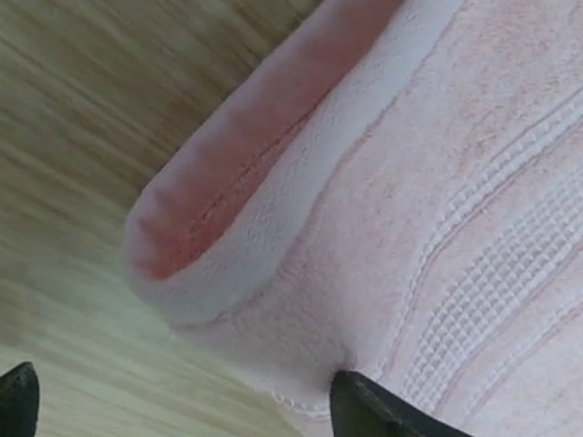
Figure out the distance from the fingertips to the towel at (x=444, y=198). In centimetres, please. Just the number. 8.6
